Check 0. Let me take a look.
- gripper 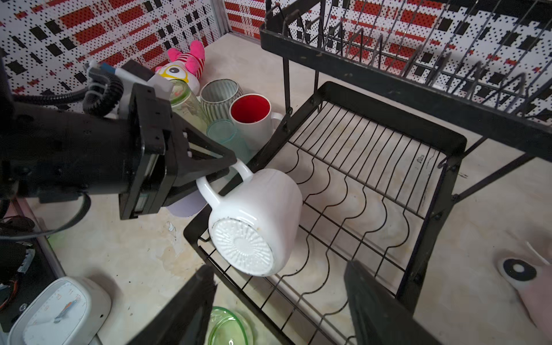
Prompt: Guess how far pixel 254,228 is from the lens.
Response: 17 centimetres.

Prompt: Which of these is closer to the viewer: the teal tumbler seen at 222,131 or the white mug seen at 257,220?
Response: The white mug.

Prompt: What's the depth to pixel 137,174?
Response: 14 centimetres.

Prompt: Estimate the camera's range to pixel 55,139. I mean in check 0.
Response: 12 centimetres.

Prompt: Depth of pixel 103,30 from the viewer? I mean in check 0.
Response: 50 centimetres.

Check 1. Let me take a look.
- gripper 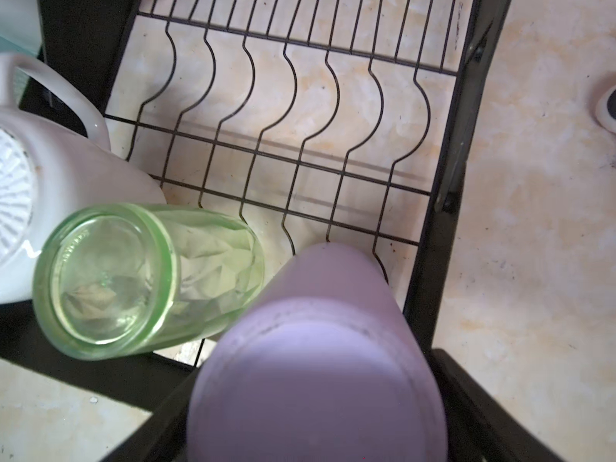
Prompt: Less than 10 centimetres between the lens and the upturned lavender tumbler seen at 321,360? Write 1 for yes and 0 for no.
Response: 1

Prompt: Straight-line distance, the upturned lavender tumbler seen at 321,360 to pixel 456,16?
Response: 26 centimetres.

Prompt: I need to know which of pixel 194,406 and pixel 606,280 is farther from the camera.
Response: Pixel 606,280.

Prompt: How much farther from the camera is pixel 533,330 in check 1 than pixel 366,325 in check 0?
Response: 11 centimetres.

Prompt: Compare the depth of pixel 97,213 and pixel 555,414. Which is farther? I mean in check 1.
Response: Pixel 555,414.

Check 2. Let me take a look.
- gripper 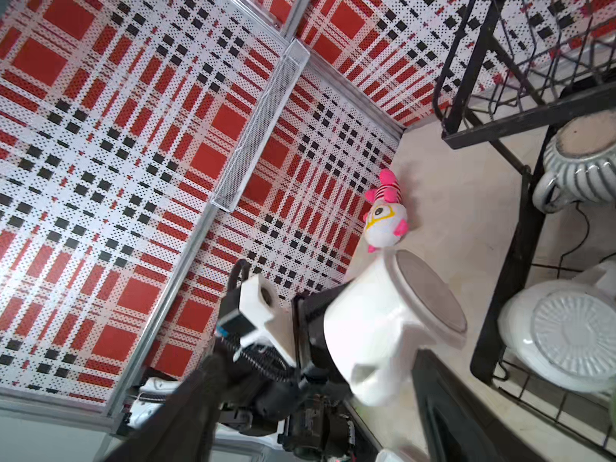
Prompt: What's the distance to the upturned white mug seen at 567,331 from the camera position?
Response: 23 centimetres.

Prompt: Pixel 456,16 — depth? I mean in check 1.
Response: 20 centimetres.

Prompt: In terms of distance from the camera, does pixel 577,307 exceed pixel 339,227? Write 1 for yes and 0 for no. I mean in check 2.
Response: 0

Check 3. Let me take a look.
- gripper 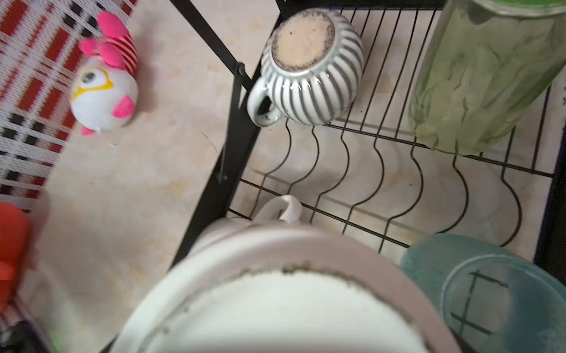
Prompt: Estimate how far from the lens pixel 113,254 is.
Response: 37 centimetres.

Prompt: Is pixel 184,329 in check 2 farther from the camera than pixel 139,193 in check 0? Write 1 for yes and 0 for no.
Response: 1

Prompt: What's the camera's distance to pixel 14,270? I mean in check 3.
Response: 43 centimetres.

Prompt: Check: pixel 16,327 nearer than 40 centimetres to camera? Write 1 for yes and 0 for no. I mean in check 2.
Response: 0

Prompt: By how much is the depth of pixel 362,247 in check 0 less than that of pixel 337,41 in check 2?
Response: 39 centimetres.

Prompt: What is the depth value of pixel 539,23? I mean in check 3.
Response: 11 centimetres.

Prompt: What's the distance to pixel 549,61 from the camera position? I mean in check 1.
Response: 20 centimetres.

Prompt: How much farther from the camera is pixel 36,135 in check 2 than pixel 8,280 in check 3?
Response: 16 centimetres.

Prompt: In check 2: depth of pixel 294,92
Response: 77 centimetres.

